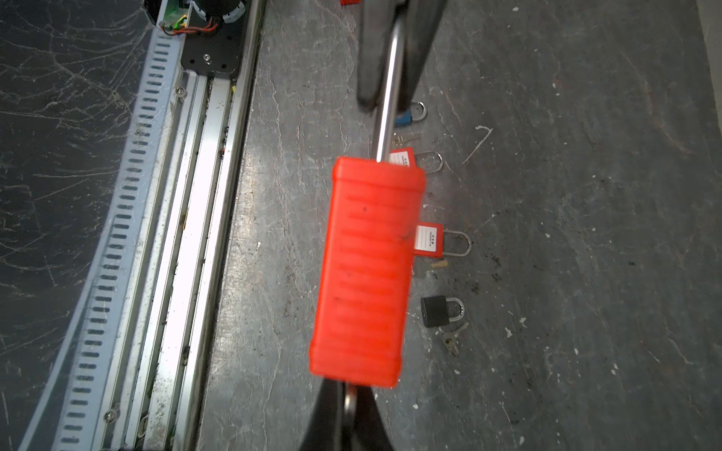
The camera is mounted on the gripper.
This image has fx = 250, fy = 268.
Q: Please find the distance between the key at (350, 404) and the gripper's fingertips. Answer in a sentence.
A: The key at (350, 404) is located 2.6 cm from the end effector's fingertips.
